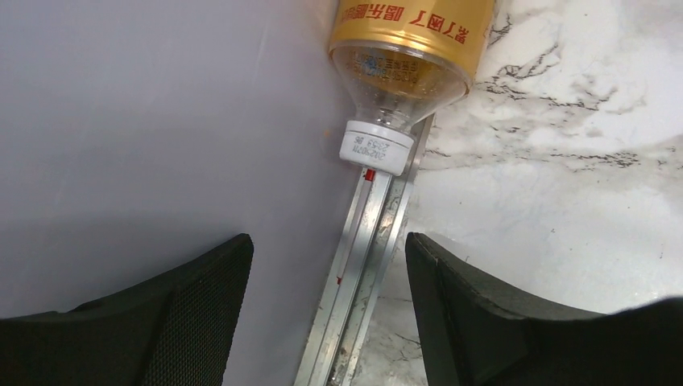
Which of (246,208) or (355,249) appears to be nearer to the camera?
(246,208)

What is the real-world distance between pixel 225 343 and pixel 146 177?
0.200 feet

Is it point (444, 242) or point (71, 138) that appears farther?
point (444, 242)

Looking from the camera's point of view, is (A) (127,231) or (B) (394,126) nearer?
(A) (127,231)

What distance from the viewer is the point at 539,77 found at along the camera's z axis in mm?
161

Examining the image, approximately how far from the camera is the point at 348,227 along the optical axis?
7.75 inches

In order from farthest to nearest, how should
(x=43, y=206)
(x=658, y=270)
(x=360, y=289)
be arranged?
(x=360, y=289) → (x=658, y=270) → (x=43, y=206)

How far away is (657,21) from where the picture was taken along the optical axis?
0.147 meters

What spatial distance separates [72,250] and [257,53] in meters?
0.083

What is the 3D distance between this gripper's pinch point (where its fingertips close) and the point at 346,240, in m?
0.048

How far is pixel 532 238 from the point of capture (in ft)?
0.509

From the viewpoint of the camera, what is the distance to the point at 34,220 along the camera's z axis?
79 millimetres

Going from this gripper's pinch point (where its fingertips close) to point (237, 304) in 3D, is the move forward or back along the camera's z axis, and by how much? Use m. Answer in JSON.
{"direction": "back", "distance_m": 0.019}

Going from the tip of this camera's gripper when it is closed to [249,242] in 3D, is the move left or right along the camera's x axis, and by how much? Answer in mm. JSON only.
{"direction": "left", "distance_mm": 32}

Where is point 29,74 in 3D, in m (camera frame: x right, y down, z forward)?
(-0.066, -0.026, 0.072)

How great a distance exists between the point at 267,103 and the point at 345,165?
0.069 m

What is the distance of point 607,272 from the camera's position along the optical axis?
0.471ft

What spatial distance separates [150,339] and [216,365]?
0.145 feet

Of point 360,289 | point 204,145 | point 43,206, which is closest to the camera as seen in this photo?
point 43,206

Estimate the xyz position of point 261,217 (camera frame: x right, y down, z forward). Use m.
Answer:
(-0.035, 0.009, 0.148)

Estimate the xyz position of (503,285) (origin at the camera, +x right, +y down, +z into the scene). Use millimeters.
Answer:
(41, 23, 91)

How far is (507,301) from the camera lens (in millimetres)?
76

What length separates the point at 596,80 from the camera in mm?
153

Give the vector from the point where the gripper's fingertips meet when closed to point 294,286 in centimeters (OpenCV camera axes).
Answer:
(-1.9, 2.8, 3.3)

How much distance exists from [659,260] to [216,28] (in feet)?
0.607

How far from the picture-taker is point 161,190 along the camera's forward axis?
10.5 centimetres
